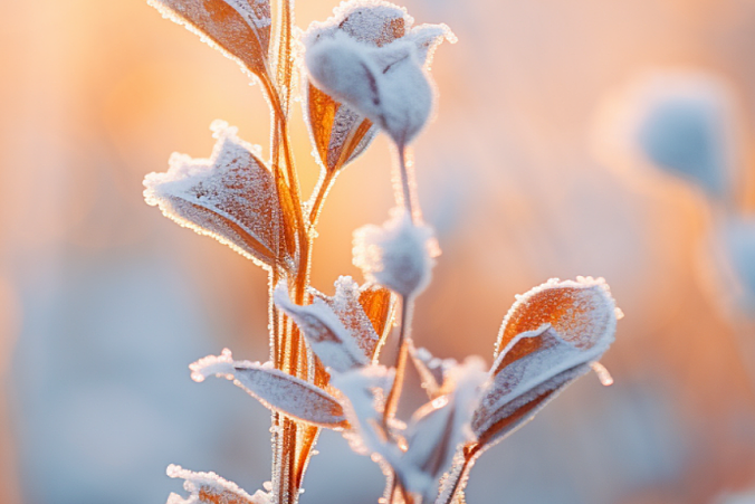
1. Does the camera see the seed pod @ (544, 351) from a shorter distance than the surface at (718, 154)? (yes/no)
yes
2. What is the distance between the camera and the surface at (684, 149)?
21.6 cm
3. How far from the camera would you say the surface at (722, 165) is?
21.3 cm
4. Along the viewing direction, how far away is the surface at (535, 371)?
13.4 cm
